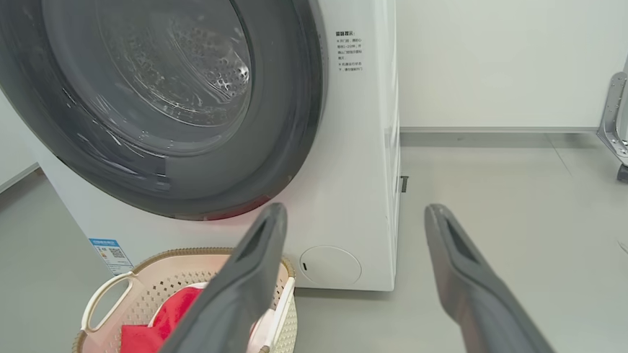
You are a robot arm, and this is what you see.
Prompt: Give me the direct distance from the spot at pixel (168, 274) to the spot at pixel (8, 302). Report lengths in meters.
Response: around 0.466 m

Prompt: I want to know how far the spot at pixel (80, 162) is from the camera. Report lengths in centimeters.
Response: around 54.4 cm

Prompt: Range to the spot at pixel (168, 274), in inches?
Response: around 23.9 in

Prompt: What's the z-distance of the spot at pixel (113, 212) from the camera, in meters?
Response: around 0.628 m

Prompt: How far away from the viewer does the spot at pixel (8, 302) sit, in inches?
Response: around 30.5 in

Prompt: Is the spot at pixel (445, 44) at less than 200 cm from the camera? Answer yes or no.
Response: yes

